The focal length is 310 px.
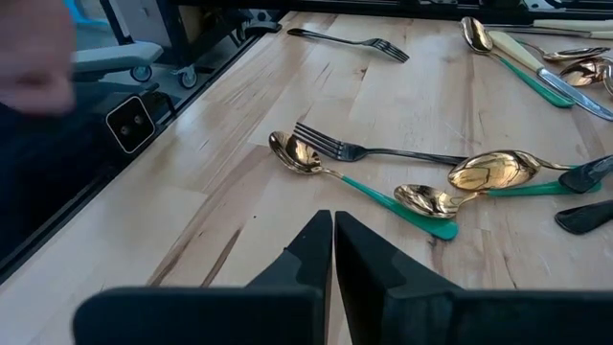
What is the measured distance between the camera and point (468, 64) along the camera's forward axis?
0.406 metres

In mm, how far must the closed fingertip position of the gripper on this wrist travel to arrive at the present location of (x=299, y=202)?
146

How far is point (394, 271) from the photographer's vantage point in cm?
6.5

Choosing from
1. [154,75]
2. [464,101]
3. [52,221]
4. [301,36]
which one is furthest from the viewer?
[154,75]

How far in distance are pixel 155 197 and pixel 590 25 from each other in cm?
60.8

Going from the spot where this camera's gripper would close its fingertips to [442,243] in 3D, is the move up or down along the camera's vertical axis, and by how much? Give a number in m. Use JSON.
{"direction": "down", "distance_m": 0.033}

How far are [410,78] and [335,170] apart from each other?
191 millimetres

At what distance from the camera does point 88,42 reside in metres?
2.603

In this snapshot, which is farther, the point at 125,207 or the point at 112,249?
the point at 125,207

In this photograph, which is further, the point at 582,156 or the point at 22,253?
the point at 582,156

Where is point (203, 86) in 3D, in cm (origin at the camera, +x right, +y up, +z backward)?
(-13.1, 10.9, -40.1)

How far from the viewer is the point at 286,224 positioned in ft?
0.784

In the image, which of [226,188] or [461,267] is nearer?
[461,267]

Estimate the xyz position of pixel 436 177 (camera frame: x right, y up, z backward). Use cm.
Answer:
(11.2, -0.6, -26.7)

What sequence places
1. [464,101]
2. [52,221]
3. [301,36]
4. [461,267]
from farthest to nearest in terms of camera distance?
[301,36] → [464,101] → [52,221] → [461,267]

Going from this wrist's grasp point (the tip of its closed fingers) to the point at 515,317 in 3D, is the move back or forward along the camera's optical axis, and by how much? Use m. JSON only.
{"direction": "back", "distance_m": 0.074}

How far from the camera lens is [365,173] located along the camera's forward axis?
10.78 inches

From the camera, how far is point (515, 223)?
22.9cm

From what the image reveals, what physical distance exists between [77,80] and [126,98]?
0.578 m

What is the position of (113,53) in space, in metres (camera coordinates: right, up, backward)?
(-0.452, 0.278, -0.728)

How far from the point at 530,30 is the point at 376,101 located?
0.313 m

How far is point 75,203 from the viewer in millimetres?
266

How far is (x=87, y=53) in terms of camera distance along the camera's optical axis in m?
0.750

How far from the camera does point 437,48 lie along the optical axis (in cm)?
44.7

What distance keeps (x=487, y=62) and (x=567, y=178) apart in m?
0.225

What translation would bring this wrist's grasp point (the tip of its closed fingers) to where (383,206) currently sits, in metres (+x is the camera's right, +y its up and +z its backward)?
(0.051, -0.009, -0.138)

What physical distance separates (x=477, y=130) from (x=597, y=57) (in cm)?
20.3
